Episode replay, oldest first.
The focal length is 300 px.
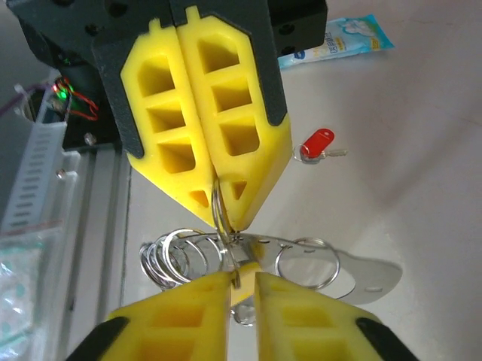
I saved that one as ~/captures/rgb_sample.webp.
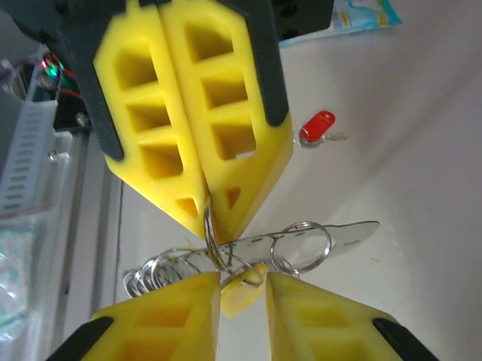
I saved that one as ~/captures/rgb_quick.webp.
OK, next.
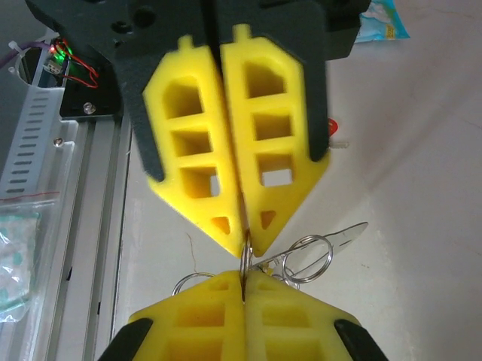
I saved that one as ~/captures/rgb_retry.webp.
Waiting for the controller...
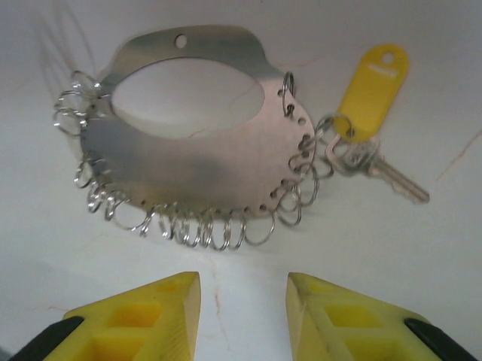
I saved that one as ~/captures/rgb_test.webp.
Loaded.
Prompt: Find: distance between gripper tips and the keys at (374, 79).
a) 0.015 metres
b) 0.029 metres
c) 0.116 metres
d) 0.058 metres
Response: c)

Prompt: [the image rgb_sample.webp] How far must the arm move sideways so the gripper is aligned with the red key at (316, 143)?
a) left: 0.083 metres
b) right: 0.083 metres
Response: b)

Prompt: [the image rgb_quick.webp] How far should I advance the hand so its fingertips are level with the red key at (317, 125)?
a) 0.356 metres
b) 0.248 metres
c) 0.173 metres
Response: b)

